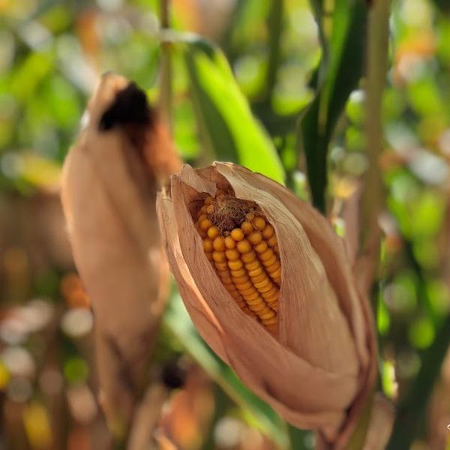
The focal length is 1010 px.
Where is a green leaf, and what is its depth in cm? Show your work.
Pixel: (226, 113)
Edges: (187, 44), (280, 182)
Size in pixels = √((280 - 187)² + (182 - 44)²) = 166 px
Actual size ≈ 11.9 cm
Distance = focal length · actual size / size in pixels = 1010 · 11.9 / 166 = 72.4 cm
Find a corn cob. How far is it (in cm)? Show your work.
Pixel: (242, 254)
Edges: (215, 193), (275, 331)
Size in pixels = √((275 - 215)² + (331 - 193)²) = 150 px
Actual size ≈ 8.5 cm
Distance = focal length · actual size / size in pixels = 1010 · 8.5 / 150 = 57.2 cm
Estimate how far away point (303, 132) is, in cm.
67.1
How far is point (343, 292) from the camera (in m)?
0.627
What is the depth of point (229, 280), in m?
0.587
